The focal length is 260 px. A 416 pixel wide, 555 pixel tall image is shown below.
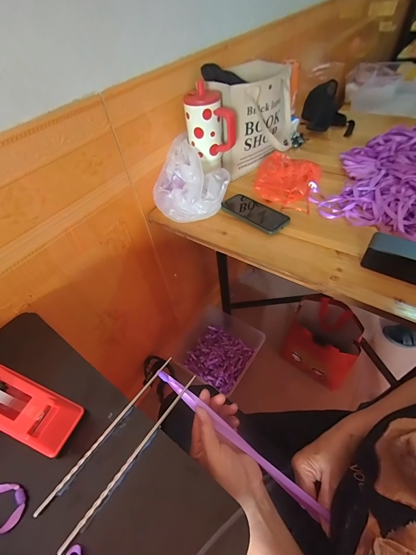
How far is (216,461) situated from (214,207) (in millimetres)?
462

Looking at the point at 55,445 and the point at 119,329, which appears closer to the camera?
the point at 55,445

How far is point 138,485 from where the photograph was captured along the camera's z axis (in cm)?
30.6

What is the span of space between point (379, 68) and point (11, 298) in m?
2.241

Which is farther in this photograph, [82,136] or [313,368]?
[313,368]

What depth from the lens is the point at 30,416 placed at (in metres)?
0.304

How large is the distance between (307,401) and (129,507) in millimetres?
1010

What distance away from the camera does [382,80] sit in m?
1.572

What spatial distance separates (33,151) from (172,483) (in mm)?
531

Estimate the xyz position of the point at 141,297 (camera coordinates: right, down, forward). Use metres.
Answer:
(-0.210, 0.064, 0.830)

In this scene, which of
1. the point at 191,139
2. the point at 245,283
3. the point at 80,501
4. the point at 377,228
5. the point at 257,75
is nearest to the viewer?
the point at 80,501

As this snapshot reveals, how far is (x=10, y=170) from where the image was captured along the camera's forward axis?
0.418 m

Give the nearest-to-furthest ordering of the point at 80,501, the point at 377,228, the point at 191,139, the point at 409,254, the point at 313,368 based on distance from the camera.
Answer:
1. the point at 80,501
2. the point at 409,254
3. the point at 377,228
4. the point at 191,139
5. the point at 313,368

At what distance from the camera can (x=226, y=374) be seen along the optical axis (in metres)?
1.094

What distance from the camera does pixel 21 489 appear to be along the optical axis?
0.310 m

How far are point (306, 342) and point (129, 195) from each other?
2.454 feet

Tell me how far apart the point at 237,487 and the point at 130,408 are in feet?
0.544

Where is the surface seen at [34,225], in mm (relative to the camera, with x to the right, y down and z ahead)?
(-321, -96, 486)

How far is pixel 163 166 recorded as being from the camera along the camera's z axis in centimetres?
68.8

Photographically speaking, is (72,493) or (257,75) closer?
(72,493)

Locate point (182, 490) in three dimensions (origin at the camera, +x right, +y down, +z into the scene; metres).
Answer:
(-0.029, 0.246, 0.304)

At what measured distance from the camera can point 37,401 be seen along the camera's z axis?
0.315 metres

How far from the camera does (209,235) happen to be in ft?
2.017
